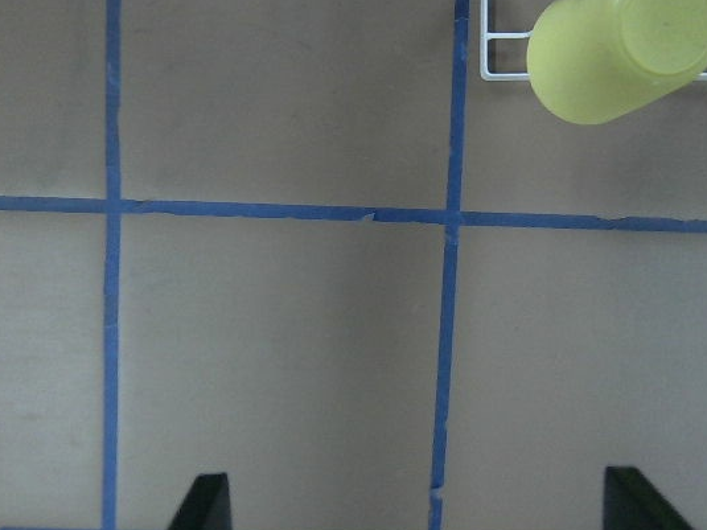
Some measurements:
**Question:** From this vantage point, how far off is point 531,517?
**Answer:** ~45.3 centimetres.

**Question:** How far is point 564,218 from point 594,341?
**Answer:** ~9.2 centimetres.

**Question:** For this image, determine the depth of point 93,254.
**Answer:** ~43.5 centimetres.

**Question:** Is point 564,218 less than 28 centimetres out from the lens?
**Answer:** No.

**Question:** What distance separates point 64,514 from the camera?
**Answer:** ~45.2 centimetres.

**Question:** I'd like the distance from the camera to point 506,312.
**Answer:** ~44.0 centimetres.

**Question:** Camera-to-point 316,64 range?
**Answer:** ~42.3 centimetres.

